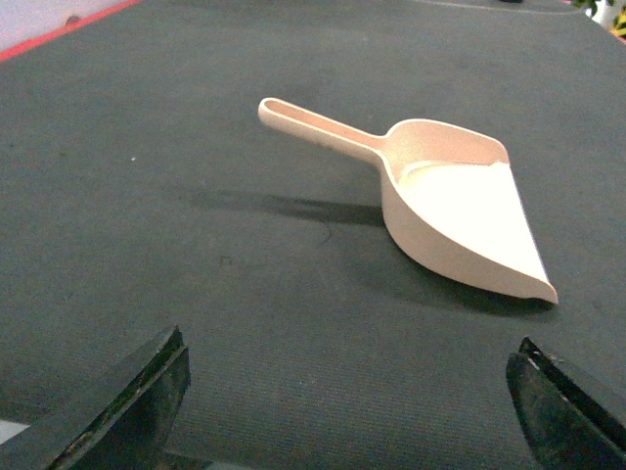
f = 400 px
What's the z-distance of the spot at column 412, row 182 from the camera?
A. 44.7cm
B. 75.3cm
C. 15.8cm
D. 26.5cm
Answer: A
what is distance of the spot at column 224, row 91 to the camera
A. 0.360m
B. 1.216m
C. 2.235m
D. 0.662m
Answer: D
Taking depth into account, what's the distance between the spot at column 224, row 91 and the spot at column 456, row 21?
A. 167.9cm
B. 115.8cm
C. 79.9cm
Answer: C
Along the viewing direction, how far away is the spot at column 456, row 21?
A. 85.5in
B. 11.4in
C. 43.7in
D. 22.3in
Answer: C
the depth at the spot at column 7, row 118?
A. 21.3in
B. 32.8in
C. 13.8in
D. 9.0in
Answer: A
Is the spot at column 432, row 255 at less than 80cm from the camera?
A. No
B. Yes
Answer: B
